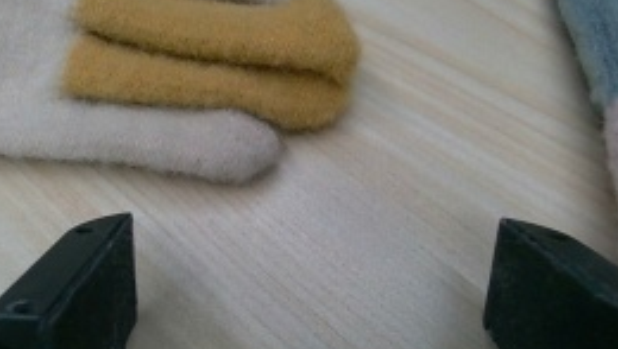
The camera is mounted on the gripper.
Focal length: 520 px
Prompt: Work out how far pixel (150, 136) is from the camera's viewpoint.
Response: That's 4.5 in.

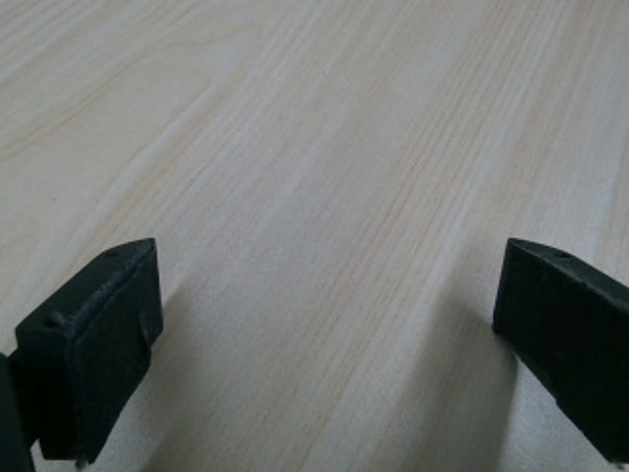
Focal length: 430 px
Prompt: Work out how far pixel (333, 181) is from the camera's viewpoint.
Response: That's 4.8 in.

